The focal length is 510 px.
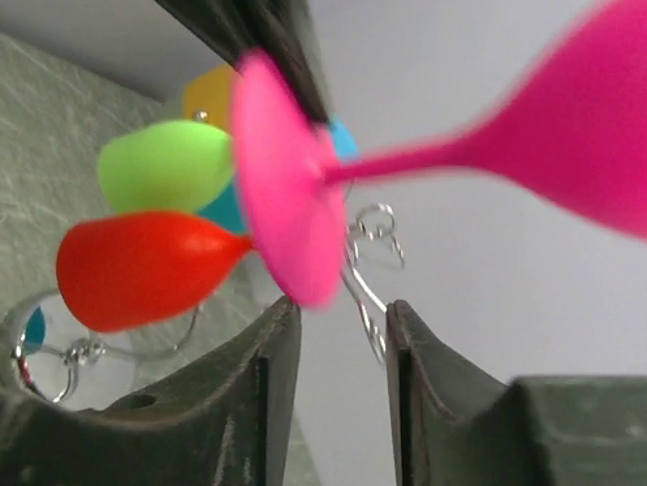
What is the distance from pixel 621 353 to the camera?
68.5 centimetres

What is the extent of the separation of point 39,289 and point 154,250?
0.274 meters

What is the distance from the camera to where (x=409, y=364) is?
0.306ft

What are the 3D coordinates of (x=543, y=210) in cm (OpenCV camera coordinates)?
(32.5, -4.8, 73.4)

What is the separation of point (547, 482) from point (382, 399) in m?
0.837

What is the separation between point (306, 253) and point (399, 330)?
1.61 inches

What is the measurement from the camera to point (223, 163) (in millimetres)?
407

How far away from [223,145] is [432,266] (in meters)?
0.479

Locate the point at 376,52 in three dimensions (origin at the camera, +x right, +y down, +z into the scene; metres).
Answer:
(0.089, -0.317, 0.849)

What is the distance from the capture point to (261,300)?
92.3 centimetres

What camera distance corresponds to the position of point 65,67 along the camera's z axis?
72.2 centimetres

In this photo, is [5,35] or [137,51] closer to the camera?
[5,35]

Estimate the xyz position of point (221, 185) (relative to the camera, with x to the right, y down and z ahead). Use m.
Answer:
(-0.081, -0.046, 0.417)

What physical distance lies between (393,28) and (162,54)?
37.7 cm

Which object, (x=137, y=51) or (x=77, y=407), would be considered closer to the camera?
(x=77, y=407)

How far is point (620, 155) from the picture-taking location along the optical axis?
4.20 inches

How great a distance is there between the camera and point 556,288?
72.3 centimetres

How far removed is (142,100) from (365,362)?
56.2cm

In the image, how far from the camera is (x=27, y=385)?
0.472 m

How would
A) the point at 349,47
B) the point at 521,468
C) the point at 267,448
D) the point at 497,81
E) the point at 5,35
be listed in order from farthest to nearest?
the point at 349,47, the point at 497,81, the point at 5,35, the point at 267,448, the point at 521,468

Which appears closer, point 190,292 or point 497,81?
point 190,292

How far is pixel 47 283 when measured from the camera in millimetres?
555

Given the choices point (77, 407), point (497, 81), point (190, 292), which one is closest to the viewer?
point (190, 292)
